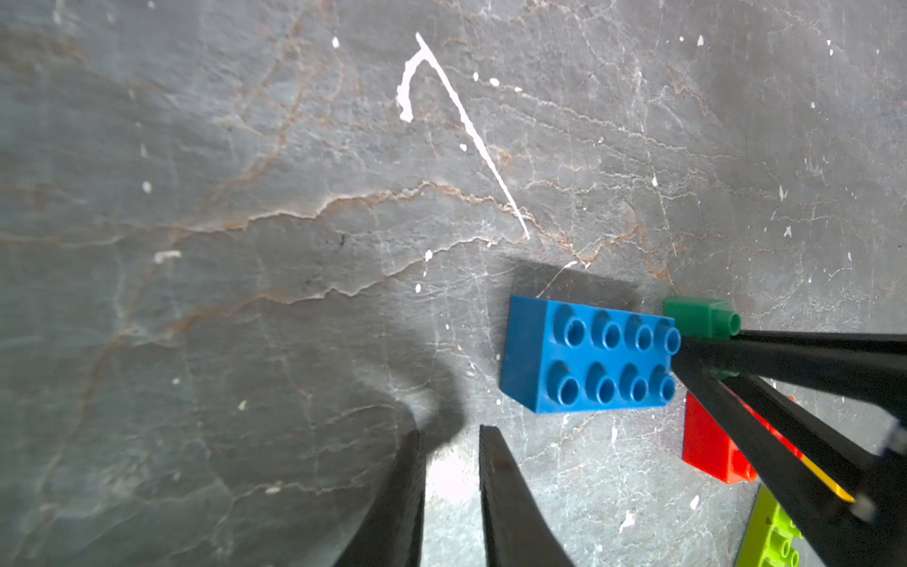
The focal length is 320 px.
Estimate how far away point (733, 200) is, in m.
0.175
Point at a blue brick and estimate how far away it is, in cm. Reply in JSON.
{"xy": [588, 361], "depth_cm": 10.2}
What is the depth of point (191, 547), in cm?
7.4
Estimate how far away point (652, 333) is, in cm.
11.5
